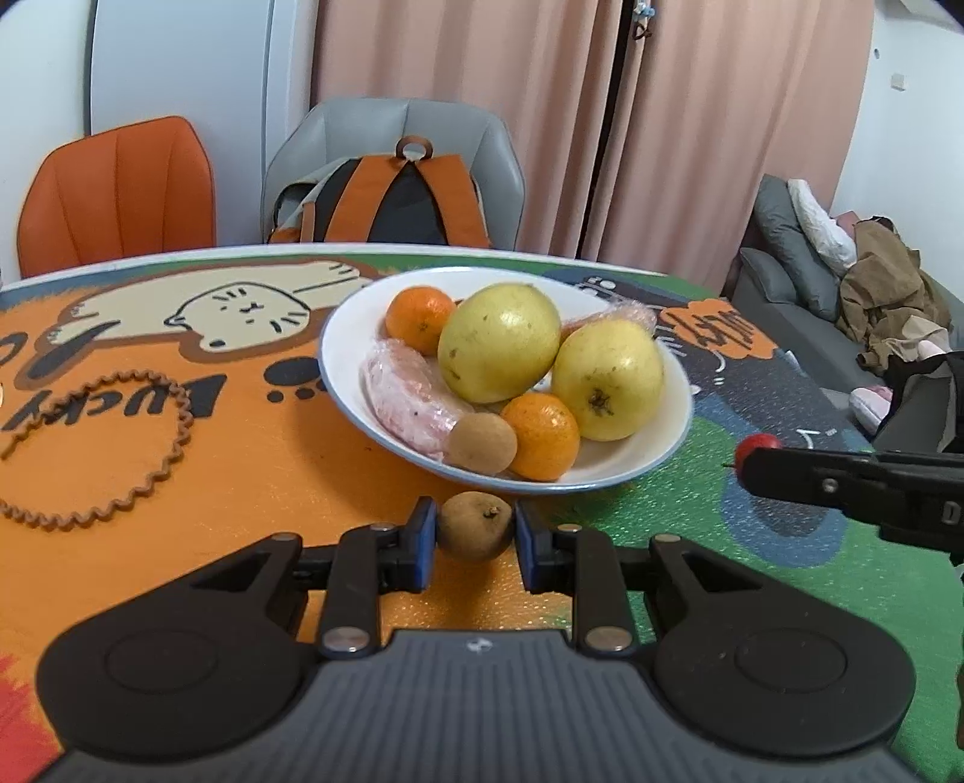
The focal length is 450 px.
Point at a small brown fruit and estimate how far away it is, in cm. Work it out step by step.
Location: (482, 442)
Edge pixels: (448, 434), (517, 451)
Span in pixels = sqrt((517 - 448)^2 + (451 - 434)^2) = 71 px
Real span ≈ 2.9 cm
Depth = focal length * real span / span in pixels = 450 * 2.9 / 71 = 18.4 cm
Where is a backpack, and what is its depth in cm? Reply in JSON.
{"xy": [392, 199], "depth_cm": 64.6}
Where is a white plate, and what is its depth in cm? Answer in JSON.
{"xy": [656, 446], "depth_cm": 19.9}
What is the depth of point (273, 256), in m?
0.399
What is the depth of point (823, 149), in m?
1.457
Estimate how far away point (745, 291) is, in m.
1.726
